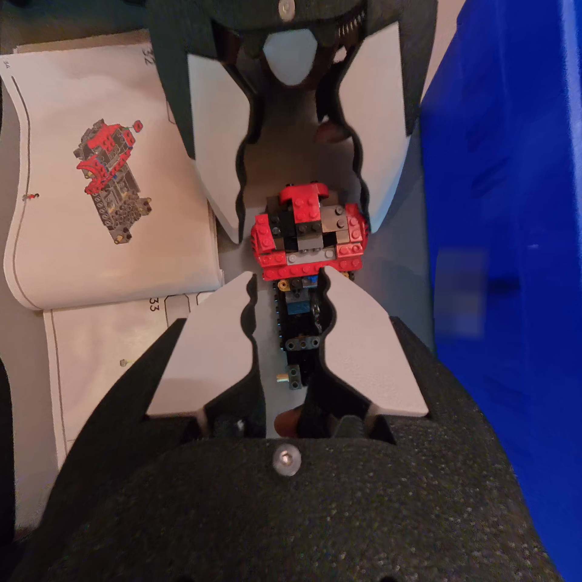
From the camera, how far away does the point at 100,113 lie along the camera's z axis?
0.556ft

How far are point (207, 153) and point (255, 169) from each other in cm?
5.8

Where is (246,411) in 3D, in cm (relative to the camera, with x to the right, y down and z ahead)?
(-1.4, 3.7, 7.5)

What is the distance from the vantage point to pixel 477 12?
10.8cm

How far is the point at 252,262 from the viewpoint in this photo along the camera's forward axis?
0.17 m

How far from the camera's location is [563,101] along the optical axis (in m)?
0.07

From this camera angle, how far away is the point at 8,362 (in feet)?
0.56

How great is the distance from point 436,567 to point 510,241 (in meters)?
0.11

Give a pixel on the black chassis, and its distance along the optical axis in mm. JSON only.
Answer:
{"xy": [299, 327], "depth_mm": 169}

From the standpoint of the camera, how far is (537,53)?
79 millimetres

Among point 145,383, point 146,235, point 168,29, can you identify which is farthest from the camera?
point 146,235

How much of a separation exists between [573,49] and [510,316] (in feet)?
0.28

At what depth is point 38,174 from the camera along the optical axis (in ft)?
0.55

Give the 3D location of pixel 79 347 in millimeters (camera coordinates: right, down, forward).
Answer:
(-146, 39, 169)

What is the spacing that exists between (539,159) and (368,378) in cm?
9.1

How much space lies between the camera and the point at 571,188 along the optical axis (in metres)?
0.07

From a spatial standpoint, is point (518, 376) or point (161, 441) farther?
point (518, 376)

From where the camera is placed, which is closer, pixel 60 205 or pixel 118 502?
pixel 118 502
